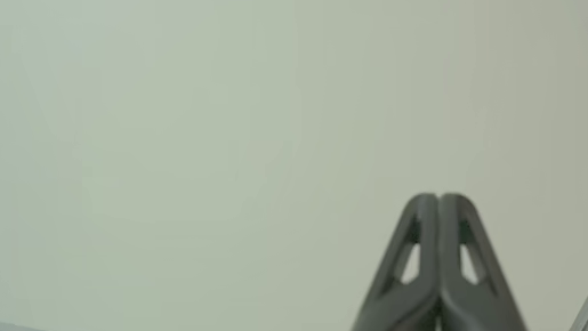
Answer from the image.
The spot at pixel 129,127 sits 0.816 m from the camera.
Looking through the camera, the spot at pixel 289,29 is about 0.714 m away.
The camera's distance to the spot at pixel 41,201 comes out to 0.901 m.
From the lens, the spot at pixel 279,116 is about 0.773 m away.
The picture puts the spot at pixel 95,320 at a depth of 1.004 m.
